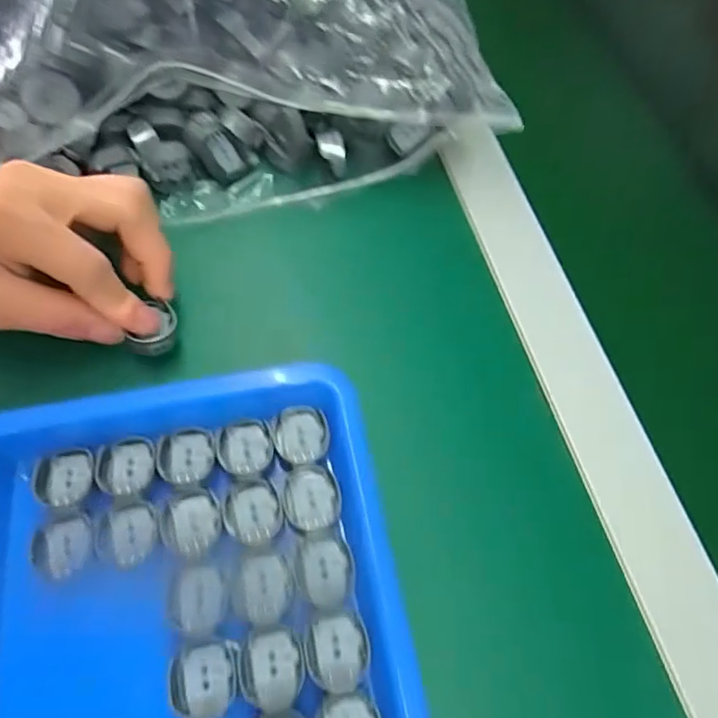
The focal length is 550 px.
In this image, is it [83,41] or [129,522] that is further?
[83,41]

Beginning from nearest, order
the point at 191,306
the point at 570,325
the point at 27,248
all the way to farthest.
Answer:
the point at 27,248 → the point at 570,325 → the point at 191,306

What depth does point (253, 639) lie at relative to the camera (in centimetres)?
21.8

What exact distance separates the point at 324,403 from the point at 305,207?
0.429ft

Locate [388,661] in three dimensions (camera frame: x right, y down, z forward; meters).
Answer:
(0.011, 0.116, 0.211)

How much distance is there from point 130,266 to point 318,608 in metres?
0.182

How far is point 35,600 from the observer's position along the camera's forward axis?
22.6cm

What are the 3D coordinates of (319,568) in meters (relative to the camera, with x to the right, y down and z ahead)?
(-0.017, 0.088, 0.231)

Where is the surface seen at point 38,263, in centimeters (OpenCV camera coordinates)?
(-13.8, -4.1, 23.7)

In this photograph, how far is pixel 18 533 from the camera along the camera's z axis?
0.764ft

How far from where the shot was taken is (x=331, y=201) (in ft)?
1.067

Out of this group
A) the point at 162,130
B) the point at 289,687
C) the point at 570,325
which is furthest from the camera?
the point at 162,130

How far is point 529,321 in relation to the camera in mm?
315

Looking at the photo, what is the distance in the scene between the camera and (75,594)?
227 mm

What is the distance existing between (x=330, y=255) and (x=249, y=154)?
79 mm

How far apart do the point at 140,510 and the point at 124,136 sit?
215mm

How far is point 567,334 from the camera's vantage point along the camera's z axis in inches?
11.79

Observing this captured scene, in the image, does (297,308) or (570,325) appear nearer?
(570,325)

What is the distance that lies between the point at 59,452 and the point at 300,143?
0.213m

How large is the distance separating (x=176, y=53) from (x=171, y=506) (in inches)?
9.57

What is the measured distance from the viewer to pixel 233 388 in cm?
25.2

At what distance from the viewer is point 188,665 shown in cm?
21.4

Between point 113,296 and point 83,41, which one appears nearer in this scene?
point 113,296
